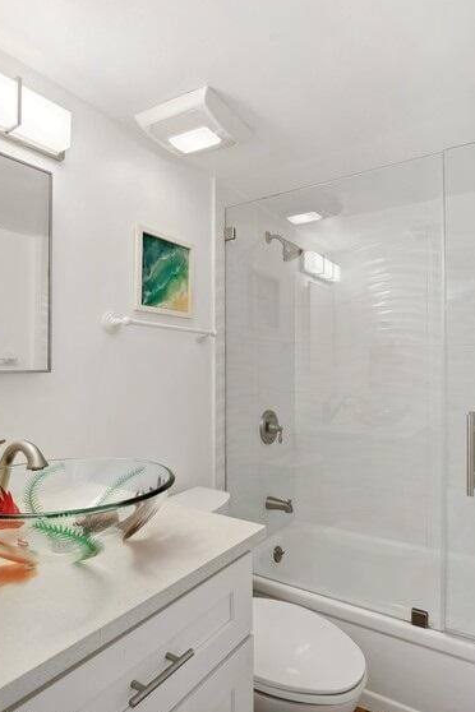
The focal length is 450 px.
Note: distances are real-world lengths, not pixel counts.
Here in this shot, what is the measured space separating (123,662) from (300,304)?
1.79m

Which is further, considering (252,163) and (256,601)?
(252,163)

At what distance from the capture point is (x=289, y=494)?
225 centimetres

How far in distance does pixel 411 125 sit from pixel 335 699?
6.25ft

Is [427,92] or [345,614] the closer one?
[427,92]

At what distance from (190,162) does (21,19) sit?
0.86m

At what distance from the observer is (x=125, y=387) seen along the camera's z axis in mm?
1626

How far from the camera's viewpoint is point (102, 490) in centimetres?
115

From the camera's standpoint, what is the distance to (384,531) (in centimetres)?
213

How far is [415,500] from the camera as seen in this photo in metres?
2.12

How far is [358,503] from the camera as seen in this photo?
7.18 feet

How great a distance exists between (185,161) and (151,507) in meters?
1.53

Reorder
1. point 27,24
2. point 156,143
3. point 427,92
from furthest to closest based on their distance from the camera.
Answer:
1. point 156,143
2. point 427,92
3. point 27,24

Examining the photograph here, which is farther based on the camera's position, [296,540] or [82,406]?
[296,540]

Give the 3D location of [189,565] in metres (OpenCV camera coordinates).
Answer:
(-0.09, 0.41, 0.87)

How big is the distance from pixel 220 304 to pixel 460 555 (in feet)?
5.11

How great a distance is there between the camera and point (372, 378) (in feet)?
7.03

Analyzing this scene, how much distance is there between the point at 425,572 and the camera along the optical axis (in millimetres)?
1934

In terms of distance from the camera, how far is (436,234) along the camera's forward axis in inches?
79.8

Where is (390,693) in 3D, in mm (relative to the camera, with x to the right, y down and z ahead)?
(569, 1260, 1652)

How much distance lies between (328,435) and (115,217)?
1405mm

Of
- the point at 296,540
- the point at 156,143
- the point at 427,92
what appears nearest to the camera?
the point at 427,92

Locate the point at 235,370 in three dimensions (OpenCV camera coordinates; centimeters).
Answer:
(-1, 7, 220)
